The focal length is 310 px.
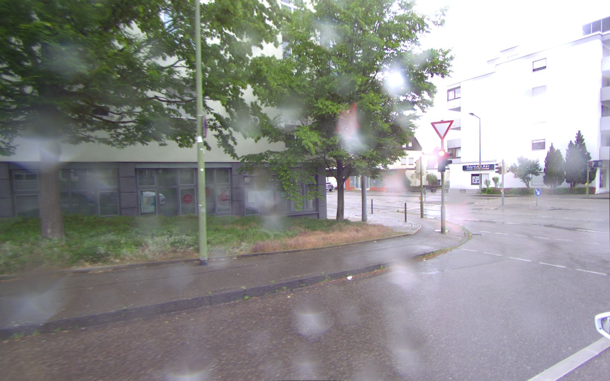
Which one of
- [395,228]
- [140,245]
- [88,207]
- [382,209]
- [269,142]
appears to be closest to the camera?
[140,245]

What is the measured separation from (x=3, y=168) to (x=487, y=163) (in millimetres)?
42824

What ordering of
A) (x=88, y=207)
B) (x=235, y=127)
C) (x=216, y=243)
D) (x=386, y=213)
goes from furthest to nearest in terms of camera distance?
(x=386, y=213)
(x=88, y=207)
(x=235, y=127)
(x=216, y=243)

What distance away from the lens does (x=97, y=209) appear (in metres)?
10.2

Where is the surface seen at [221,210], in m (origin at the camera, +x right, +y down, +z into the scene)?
(-3.40, 0.69, 12.37)

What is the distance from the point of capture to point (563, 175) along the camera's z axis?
30.3 m

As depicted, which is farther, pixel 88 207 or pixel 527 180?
pixel 527 180

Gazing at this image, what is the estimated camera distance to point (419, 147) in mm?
55714

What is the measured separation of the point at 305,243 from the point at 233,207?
18.6 ft

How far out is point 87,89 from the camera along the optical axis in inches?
204

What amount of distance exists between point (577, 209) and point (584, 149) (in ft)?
51.3

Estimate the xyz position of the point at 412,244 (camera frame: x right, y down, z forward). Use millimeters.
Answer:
(2769, 1328, 8271)

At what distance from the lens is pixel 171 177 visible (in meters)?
11.6

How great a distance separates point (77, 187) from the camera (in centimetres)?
990

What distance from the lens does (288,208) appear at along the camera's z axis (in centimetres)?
1397

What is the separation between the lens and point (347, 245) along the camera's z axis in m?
8.33

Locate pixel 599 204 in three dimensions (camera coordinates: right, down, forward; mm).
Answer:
(18739, 738, 20042)

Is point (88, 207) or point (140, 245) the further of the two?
point (88, 207)

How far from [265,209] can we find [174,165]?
4.15 meters

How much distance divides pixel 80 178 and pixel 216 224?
5.21 meters

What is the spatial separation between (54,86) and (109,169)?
495 cm

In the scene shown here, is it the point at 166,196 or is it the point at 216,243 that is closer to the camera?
the point at 216,243

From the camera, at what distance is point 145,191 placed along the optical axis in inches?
436
